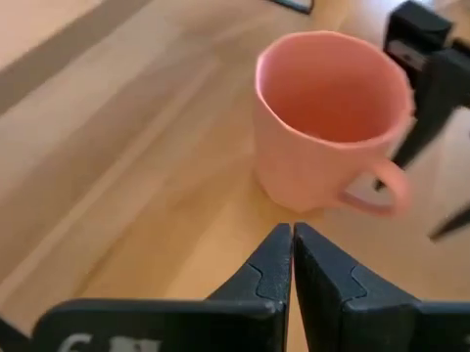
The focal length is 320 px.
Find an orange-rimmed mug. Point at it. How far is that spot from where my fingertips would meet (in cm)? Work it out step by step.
Where the fingertips would meet: pixel (289, 234), depth ≈ 11.0 cm
Orange-rimmed mug: pixel (334, 108), depth ≈ 22.4 cm
Forward = object depth - fingertip depth = 22.4 - 11.0 = 11.4 cm
Right of the fingertips ≈ 4.2 cm
Down from the fingertips ≈ -7.0 cm
Distance = √(forward² + right² + down²) = √(11.4² + 4.2² + (-7.0)²) = 14.0 cm
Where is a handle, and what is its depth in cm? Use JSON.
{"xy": [391, 175], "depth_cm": 17.6}
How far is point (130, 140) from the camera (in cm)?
26.0
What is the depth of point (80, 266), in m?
0.207
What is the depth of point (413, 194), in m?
0.257
